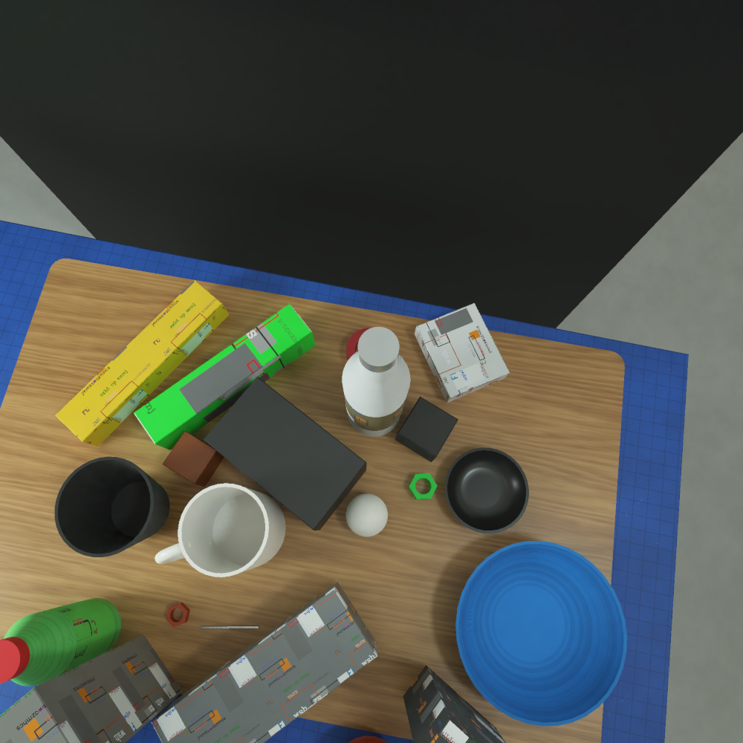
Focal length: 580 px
**Question:** If I'm looking through this camera, how far away is the block at (x=426, y=429)?
**Answer:** The z-distance from the camera to the block at (x=426, y=429) is 58.6 centimeters.

**Question:** If I'm looking through this camera, how far away is the box at (x=273, y=677)?
**Answer:** The z-distance from the camera to the box at (x=273, y=677) is 50.4 centimeters.

**Question:** If I'm looking through this camera, how far away is the ball at (x=366, y=515)?
**Answer:** The z-distance from the camera to the ball at (x=366, y=515) is 56.6 centimeters.

**Question:** If I'm looking through this camera, how far away is the spot at (x=398, y=27)?
**Answer:** The z-distance from the camera to the spot at (x=398, y=27) is 61.9 centimeters.

**Question:** If I'm looking through this camera, how far away is the spot at (x=162, y=235)?
**Answer:** The z-distance from the camera to the spot at (x=162, y=235) is 126.2 centimeters.

**Question:** If I'm looking through this camera, how far away is the bowl at (x=541, y=633)?
**Answer:** The z-distance from the camera to the bowl at (x=541, y=633) is 57.6 centimeters.

**Question:** What's the camera's distance to the spot at (x=409, y=508)?
**Answer:** The distance between the lens and the spot at (x=409, y=508) is 61.0 centimeters.

**Question:** Quick one: depth of the spot at (x=510, y=500)?
**Answer:** The depth of the spot at (x=510, y=500) is 60.7 centimeters.

